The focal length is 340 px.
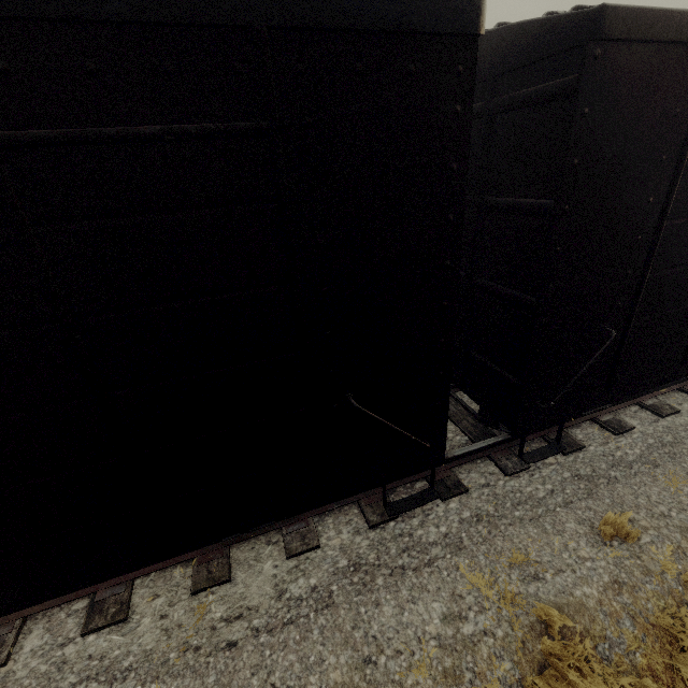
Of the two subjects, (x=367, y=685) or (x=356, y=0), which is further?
(x=367, y=685)

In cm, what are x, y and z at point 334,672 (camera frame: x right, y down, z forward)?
(-8, 303, 318)

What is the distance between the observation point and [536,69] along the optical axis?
278 centimetres

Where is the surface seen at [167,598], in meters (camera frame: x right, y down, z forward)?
(-1.90, 2.74, 3.71)

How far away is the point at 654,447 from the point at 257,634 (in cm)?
593

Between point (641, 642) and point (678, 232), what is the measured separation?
13.4 feet

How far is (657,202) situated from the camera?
3.17m

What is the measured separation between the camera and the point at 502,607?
354cm

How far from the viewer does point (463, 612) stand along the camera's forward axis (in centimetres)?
353

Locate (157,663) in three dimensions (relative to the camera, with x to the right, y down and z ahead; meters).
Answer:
(-1.78, 3.05, 3.29)

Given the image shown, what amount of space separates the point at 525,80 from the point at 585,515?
489 centimetres

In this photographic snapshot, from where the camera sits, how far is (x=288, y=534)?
420 centimetres

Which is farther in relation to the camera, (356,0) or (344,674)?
(344,674)

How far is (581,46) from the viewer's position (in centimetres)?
244

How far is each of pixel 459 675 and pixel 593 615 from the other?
61.6 inches

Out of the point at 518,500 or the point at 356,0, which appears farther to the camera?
the point at 518,500

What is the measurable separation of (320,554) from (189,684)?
5.20 ft

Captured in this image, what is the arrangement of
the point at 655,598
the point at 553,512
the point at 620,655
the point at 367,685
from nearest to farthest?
1. the point at 367,685
2. the point at 620,655
3. the point at 655,598
4. the point at 553,512

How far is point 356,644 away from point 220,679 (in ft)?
4.22

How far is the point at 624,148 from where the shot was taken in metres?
2.79

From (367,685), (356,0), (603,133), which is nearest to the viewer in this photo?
(356,0)

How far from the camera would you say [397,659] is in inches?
127

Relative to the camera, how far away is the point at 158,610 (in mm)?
3607
